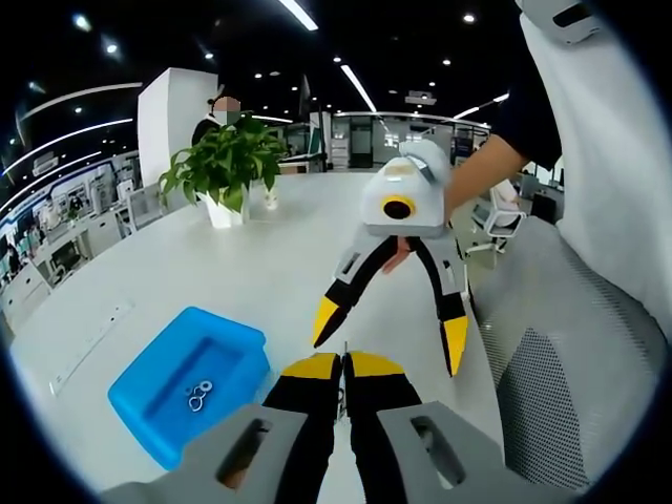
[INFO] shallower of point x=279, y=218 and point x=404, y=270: point x=404, y=270
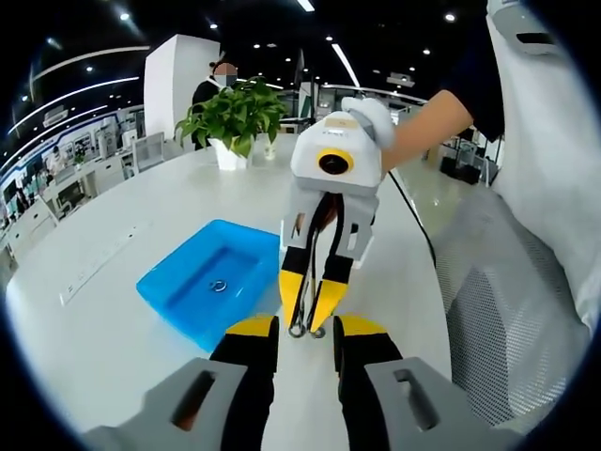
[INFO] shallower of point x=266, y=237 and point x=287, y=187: point x=266, y=237
